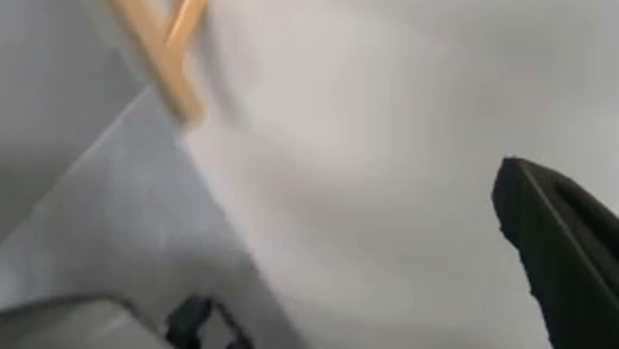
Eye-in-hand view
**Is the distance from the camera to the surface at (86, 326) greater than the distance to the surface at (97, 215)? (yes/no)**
No.

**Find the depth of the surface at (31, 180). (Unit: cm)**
92.1 centimetres.

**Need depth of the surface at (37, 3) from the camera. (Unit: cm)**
80.1 centimetres.

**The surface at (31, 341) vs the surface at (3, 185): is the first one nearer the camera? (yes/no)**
Yes.

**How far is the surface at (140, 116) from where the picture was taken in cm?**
95.3 centimetres.

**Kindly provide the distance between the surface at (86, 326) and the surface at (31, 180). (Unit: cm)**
42.3 centimetres.

